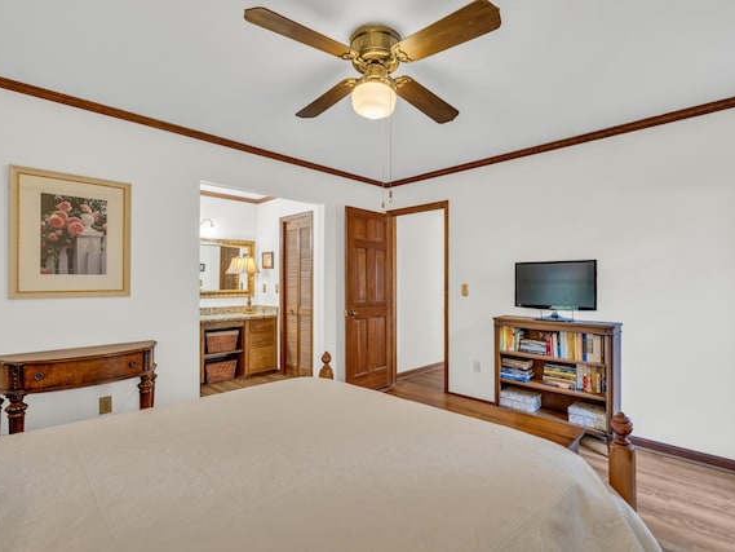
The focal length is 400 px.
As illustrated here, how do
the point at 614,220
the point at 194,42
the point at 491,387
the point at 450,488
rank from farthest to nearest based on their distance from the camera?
the point at 491,387
the point at 614,220
the point at 194,42
the point at 450,488

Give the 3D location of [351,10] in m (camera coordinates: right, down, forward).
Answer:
(-0.07, -1.20, 1.80)

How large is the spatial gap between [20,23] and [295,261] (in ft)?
11.1

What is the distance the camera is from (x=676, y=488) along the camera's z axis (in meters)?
2.40

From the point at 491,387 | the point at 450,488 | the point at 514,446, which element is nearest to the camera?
the point at 450,488

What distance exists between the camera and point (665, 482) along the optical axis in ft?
8.07

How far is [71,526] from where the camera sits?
92 cm

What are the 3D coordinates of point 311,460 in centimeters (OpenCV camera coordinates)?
(-18, 59, 127)

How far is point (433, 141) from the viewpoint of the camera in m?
3.44

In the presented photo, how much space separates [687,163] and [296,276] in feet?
13.1

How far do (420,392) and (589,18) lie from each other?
9.64 feet

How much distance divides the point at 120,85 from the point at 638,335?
13.1ft

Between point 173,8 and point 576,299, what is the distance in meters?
3.23

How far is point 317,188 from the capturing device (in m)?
4.13

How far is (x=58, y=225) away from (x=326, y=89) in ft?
6.43

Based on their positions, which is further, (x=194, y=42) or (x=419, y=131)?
(x=419, y=131)

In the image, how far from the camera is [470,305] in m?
4.05

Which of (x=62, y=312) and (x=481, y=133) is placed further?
(x=481, y=133)

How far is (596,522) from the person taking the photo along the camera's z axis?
110cm

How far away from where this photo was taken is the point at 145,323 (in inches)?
117

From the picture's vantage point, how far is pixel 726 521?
2.06m

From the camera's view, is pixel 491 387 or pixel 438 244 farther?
pixel 438 244

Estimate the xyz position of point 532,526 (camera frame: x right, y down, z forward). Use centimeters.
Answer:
(41, 62, 98)
